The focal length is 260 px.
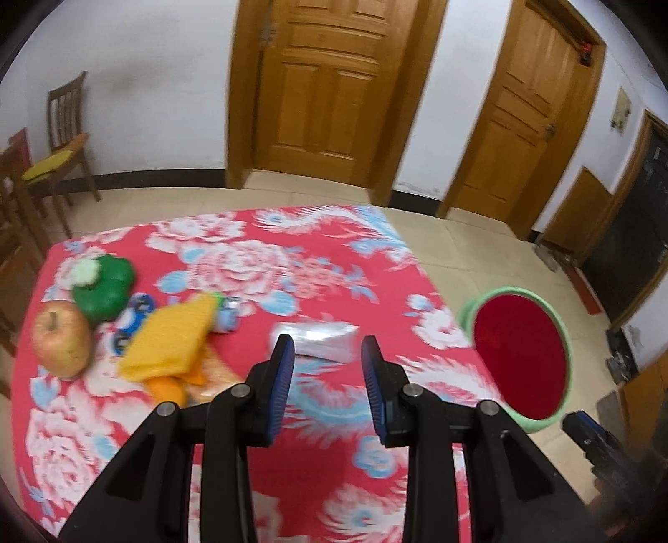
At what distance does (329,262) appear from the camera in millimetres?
305

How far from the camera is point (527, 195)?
1.567 meters

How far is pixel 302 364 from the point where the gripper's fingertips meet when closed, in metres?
0.095

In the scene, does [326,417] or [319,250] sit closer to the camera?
[326,417]

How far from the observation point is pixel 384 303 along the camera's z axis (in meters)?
0.277

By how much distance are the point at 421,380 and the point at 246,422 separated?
194mm

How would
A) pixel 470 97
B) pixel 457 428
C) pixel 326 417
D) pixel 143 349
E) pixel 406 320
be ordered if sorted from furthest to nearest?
pixel 470 97, pixel 406 320, pixel 326 417, pixel 143 349, pixel 457 428

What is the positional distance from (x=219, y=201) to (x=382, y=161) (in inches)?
37.70

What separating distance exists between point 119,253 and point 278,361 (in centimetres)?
31.1

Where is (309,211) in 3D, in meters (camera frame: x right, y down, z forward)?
(-0.032, -0.096, 0.372)

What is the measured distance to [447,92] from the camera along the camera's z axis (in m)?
0.978

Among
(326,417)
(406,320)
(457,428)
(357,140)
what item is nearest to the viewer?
(457,428)

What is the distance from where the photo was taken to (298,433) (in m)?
0.171

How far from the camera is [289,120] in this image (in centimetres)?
134.6

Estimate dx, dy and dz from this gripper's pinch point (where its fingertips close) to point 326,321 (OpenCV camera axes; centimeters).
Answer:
(-0.4, 0.9, 11.8)

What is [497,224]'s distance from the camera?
1.776 m

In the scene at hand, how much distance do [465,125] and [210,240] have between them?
57.33 inches

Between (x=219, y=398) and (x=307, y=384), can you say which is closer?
(x=219, y=398)

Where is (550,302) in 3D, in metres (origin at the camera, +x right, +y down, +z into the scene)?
(1.470, 0.175, 1.248)

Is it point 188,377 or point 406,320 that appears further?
point 406,320

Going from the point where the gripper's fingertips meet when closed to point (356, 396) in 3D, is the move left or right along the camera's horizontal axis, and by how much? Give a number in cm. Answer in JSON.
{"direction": "right", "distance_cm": 2.2}

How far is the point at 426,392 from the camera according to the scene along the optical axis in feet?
0.246

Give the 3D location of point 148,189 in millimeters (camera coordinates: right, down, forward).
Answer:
(-1192, -568, 1298)

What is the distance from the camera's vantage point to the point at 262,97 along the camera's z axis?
4.011 feet

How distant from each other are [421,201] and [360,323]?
1.451 meters

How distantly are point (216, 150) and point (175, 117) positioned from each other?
33.3 cm

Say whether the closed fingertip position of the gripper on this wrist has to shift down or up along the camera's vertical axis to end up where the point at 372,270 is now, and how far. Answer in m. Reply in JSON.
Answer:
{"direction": "up", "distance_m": 0.041}
